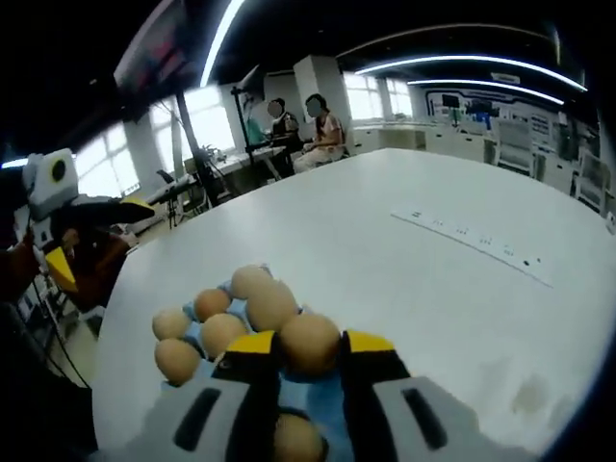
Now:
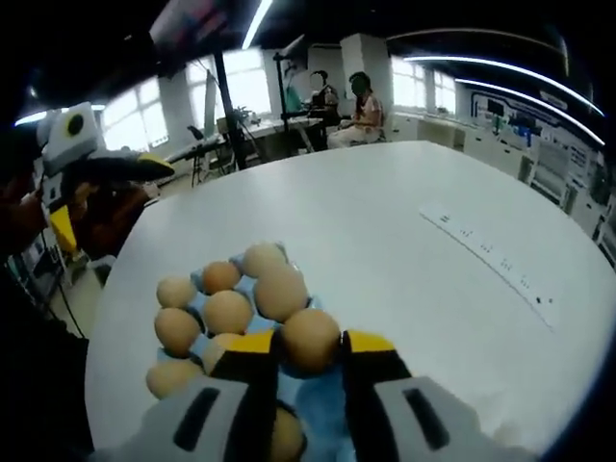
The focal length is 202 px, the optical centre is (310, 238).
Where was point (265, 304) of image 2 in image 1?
[258, 321]
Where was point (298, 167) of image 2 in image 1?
[271, 194]
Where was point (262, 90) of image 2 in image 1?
[224, 127]
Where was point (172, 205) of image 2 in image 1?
[153, 249]
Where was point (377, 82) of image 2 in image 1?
[333, 101]
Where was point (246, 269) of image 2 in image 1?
[235, 292]
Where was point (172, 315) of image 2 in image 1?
[171, 345]
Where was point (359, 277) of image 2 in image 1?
[345, 283]
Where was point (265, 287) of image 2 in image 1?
[255, 305]
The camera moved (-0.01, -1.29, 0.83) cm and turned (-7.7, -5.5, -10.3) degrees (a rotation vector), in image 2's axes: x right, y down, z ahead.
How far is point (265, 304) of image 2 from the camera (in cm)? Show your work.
Same point in image 1: (258, 321)
Lens distortion: too large to triangulate
Estimated depth: about 13.9 cm
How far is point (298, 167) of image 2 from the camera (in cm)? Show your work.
Same point in image 1: (271, 194)
Lens distortion: small
With the camera's turn undone = (271, 194) rotated by (7.7, 5.5, 10.3) degrees = (301, 161)
Parallax in y = 161 - 167 = -6 px, too small to triangulate
Estimated depth: about 50.5 cm
